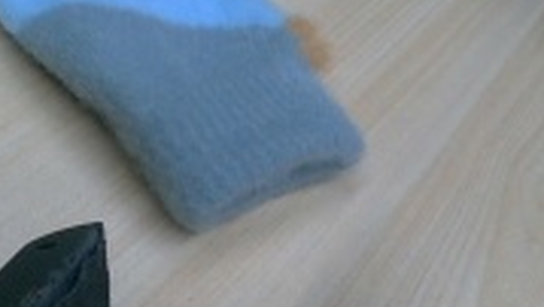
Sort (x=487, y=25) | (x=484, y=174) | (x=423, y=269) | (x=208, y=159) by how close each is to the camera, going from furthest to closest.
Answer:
(x=487, y=25) → (x=484, y=174) → (x=423, y=269) → (x=208, y=159)

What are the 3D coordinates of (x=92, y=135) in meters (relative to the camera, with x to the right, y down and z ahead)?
(-0.043, -0.004, 0.159)

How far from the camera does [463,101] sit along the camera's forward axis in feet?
0.695

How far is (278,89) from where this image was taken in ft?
0.543

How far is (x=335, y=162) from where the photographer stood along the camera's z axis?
0.165 m

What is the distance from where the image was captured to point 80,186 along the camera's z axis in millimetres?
149

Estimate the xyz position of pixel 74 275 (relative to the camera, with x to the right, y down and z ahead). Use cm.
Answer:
(-2.5, 1.5, 8.2)

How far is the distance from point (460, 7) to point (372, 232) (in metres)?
0.113

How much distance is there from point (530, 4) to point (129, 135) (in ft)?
0.595

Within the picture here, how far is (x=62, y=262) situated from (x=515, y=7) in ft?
0.727

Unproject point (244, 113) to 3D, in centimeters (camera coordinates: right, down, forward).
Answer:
(-0.6, -0.9, 15.6)

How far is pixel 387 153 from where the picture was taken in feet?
0.615

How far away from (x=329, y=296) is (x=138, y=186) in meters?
0.051

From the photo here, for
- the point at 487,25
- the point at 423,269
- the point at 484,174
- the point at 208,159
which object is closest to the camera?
the point at 208,159

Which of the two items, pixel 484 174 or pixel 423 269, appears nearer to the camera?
pixel 423 269

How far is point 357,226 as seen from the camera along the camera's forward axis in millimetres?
167

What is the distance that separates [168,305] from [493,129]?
4.81 inches

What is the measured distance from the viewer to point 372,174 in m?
0.180

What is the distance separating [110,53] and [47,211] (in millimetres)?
39

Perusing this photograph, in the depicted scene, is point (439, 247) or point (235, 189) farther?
point (439, 247)

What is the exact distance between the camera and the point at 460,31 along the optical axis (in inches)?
9.22

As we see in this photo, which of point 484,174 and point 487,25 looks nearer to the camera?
point 484,174

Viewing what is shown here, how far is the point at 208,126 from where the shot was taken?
149mm
